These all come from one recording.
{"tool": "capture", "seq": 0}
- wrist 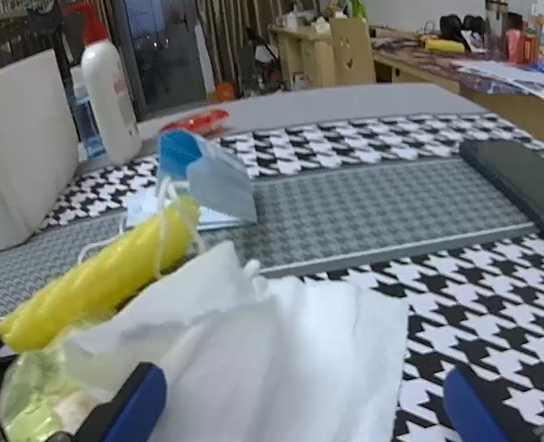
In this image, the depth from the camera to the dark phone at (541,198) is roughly 0.202 metres.
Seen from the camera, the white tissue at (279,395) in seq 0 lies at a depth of 0.124 metres.
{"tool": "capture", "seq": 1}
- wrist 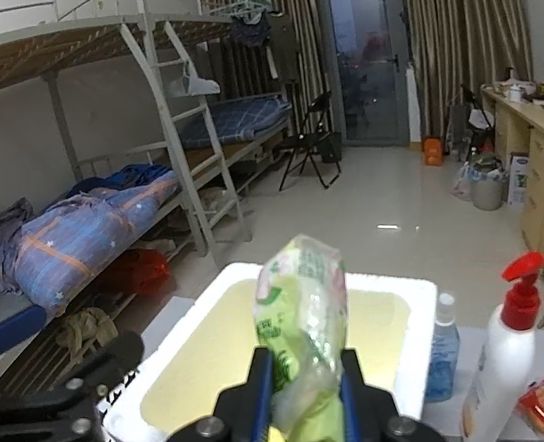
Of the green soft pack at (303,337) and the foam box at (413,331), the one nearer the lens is the green soft pack.
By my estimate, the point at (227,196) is 2.220 metres from the camera.
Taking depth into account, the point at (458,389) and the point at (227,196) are 2.000 metres apart.
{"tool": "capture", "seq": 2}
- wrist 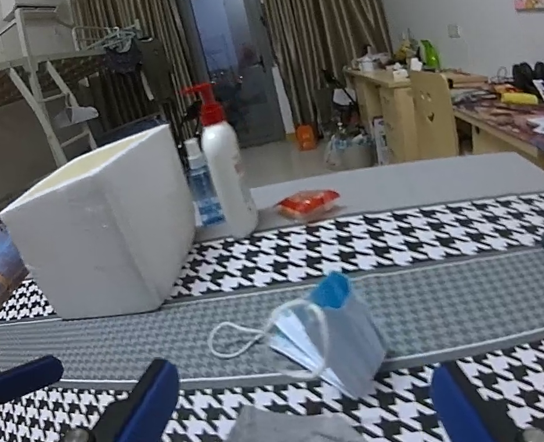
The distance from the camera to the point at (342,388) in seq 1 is 0.092 metres.
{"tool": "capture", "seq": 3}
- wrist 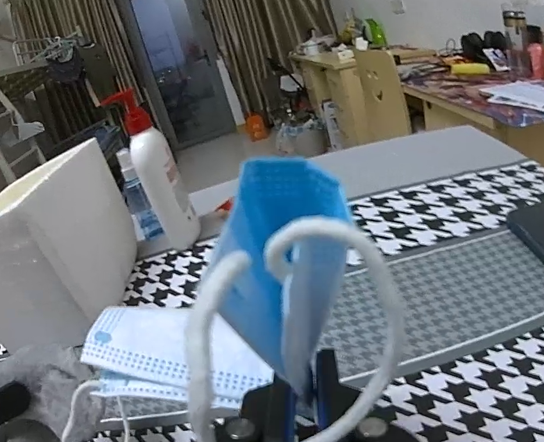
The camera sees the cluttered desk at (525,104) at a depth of 0.585 metres.
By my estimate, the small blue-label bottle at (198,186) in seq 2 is 0.492 metres from the camera.
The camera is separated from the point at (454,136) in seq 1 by 2.895 metres.
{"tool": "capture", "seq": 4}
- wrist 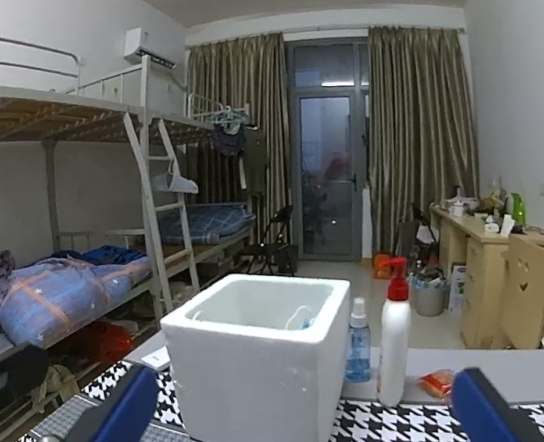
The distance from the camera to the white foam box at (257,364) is 0.312 metres.
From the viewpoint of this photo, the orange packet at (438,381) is 0.417 metres away.
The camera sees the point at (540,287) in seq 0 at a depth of 0.154 metres.
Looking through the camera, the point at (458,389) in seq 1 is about 0.304 metres away.
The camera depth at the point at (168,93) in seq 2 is 3.545 metres.
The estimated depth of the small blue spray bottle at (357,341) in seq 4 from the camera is 0.469 metres.
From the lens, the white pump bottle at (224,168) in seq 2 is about 0.417 metres away.
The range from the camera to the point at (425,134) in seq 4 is 3.509 metres.
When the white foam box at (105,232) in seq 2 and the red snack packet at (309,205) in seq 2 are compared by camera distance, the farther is the red snack packet.
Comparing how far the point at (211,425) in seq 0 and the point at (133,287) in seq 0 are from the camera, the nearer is the point at (211,425) in seq 0.
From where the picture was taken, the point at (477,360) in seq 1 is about 0.330 metres away.
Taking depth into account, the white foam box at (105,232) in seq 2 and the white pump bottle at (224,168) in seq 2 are 0.161 metres apart.
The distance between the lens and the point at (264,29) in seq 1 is 2.613 metres.
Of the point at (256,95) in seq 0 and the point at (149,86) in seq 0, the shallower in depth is the point at (256,95) in seq 0.
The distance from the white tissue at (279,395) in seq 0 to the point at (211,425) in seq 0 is 0.030 metres.
